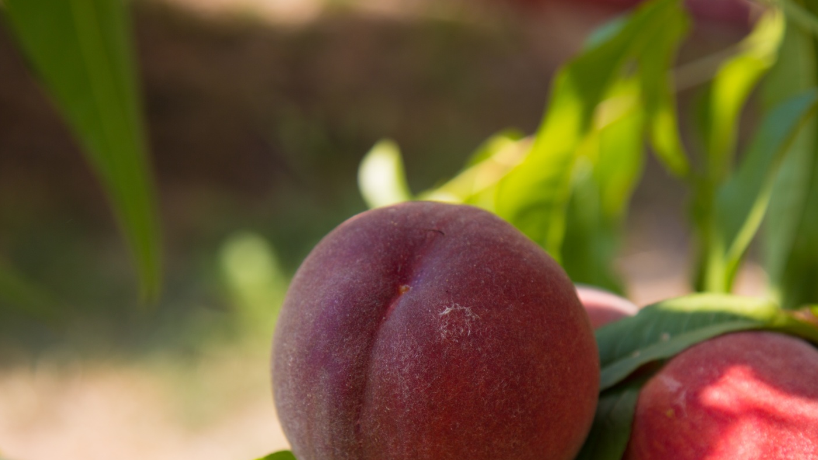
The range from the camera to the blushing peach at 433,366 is 0.242m.
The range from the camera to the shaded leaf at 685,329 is 0.278m.
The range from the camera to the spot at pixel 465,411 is 0.242m.
